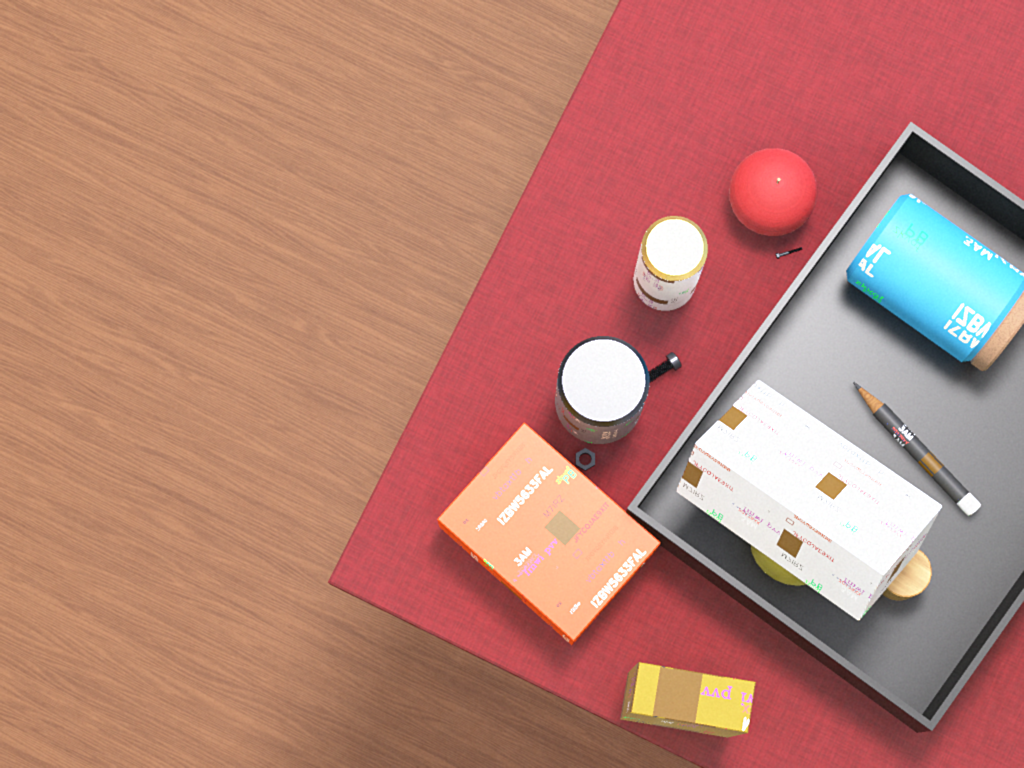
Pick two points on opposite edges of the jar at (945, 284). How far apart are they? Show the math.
Physical size ≈ 14.1 cm
Edge pixels: (873, 233), (1015, 333)
Size in the image = √((1015 - 873)² + (333 - 233)²) = 174 px
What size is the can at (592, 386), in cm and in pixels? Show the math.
Physical size ≈ 7.2 cm
Edge pixels: (558, 375), (643, 404)
Size in the image = √((643 - 558)² + (404 - 375)²) = 90 px
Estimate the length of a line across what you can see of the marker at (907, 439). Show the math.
Physical size ≈ 14.6 cm
Edge pixels: (853, 382), (974, 510)
Size in the image = √((974 - 853)² + (510 - 382)²) = 176 px
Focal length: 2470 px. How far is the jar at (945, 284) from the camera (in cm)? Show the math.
Distance from the camera = focal length · physical size / size in the image = 2470 · 14.1 / 174 = 200.2 cm
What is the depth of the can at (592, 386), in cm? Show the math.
Distance from the camera = focal length · physical size / size in the image = 2470 · 7.2 / 90 = 197.6 cm
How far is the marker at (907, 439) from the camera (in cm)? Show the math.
Distance from the camera = focal length · physical size / size in the image = 2470 · 14.6 / 176 = 204.9 cm
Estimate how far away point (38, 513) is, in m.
2.799
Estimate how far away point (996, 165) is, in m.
2.122
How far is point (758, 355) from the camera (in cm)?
209.2
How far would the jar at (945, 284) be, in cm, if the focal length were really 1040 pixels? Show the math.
Distance from the camera = focal length · physical size / size in the image = 1040 · 14.1 / 174 = 84.3 cm
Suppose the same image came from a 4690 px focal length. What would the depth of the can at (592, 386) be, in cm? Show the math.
Distance from the camera = focal length · physical size / size in the image = 4690 · 7.2 / 90 = 375.2 cm
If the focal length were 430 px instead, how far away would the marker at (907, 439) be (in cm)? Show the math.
Distance from the camera = focal length · physical size / size in the image = 430 · 14.6 / 176 = 35.7 cm
